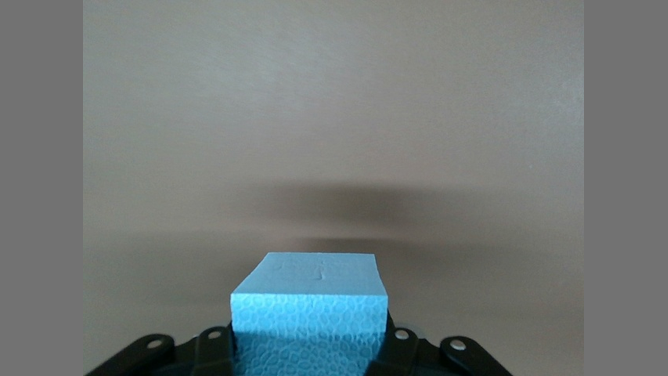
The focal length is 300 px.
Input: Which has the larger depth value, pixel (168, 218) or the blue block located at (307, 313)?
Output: pixel (168, 218)
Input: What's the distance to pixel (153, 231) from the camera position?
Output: about 25.0 centimetres
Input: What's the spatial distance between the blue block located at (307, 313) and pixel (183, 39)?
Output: about 21.8 centimetres
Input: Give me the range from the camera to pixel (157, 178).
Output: about 24.2 centimetres
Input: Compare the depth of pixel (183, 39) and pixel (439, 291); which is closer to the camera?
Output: pixel (183, 39)
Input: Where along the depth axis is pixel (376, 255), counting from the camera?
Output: about 26.4 centimetres
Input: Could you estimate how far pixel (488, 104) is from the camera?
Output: about 24.2 centimetres
